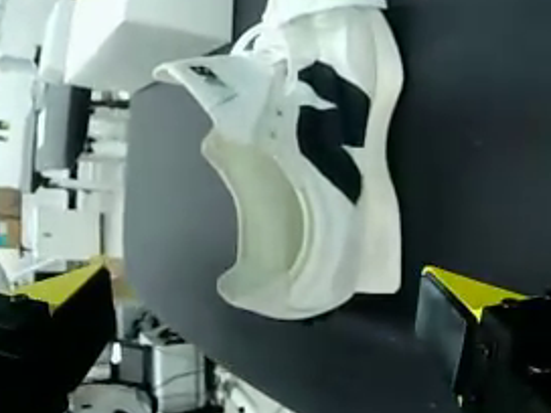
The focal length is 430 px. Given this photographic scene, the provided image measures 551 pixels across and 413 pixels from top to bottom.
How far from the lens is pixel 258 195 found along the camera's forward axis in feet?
1.025

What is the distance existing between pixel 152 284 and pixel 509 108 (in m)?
0.612

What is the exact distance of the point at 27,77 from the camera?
3587mm

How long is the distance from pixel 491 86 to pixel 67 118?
1.557 m

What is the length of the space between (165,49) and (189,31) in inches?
2.93

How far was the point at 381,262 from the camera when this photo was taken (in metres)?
0.296

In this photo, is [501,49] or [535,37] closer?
[535,37]

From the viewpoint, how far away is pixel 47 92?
195.2cm

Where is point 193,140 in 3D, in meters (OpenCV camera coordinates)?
(-0.112, -0.088, 0.571)

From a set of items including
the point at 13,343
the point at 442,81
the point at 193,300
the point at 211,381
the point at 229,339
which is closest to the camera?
the point at 13,343

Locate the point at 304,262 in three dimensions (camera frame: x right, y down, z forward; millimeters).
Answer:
(18, 35, 263)

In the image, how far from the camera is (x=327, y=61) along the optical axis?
0.950 feet

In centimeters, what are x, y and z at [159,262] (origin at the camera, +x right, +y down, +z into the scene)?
(-18.5, 9.4, 67.2)

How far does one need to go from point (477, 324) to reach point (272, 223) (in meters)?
0.237

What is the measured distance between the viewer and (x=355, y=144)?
0.288 metres

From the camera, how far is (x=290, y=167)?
25.8 cm

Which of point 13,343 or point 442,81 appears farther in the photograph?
point 442,81

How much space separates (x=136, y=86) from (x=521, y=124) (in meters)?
0.646

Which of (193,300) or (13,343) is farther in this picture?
(193,300)

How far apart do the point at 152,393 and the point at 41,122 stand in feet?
5.177

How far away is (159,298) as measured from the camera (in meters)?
0.679

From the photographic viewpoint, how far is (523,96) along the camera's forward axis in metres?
0.224

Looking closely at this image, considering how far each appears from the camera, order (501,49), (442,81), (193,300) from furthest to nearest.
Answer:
(193,300), (442,81), (501,49)
